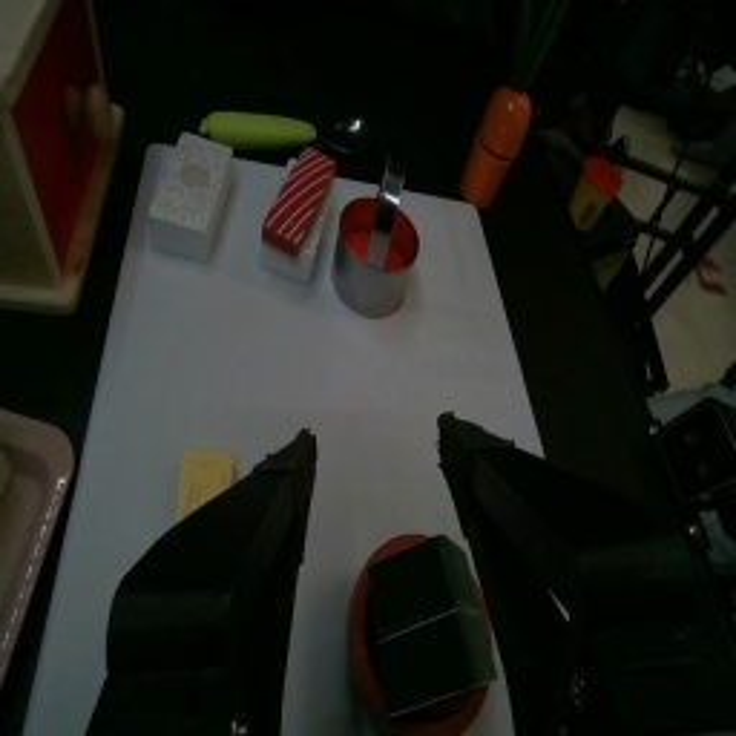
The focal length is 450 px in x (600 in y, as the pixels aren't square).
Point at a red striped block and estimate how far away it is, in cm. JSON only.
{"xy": [288, 225], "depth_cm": 29.4}
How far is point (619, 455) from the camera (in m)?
0.329
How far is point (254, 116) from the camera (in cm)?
36.6
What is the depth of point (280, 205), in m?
0.300
